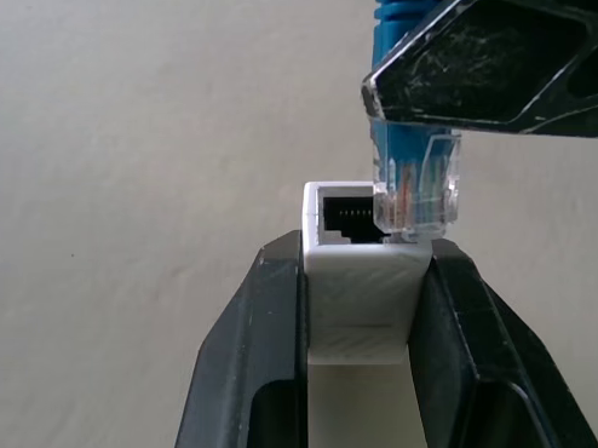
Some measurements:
From where the picture was taken, the coupler at (357,291) is about 3.1in away.
Measured from the camera, the closer of the spot at (49,95) and the spot at (39,366) is the spot at (39,366).
The photo places the spot at (220,162) at a depth of 4.8in.
